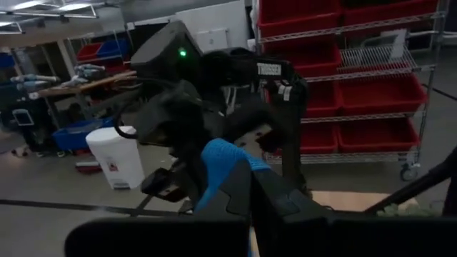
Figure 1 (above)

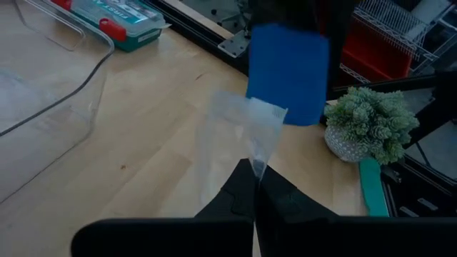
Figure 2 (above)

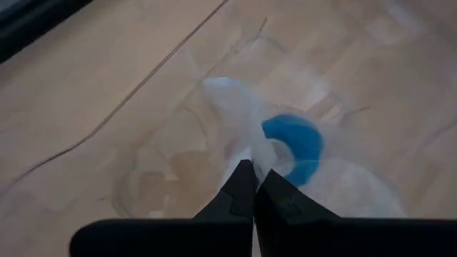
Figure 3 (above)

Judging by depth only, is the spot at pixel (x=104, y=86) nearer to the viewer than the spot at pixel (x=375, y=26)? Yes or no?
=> yes
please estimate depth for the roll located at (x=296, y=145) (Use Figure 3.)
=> 0.24m
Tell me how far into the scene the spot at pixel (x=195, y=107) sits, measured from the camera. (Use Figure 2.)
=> 0.38m
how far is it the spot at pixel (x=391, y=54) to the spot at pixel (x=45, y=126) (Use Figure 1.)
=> 4.30m
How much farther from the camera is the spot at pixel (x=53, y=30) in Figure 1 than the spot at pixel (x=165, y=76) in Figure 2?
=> 4.66m
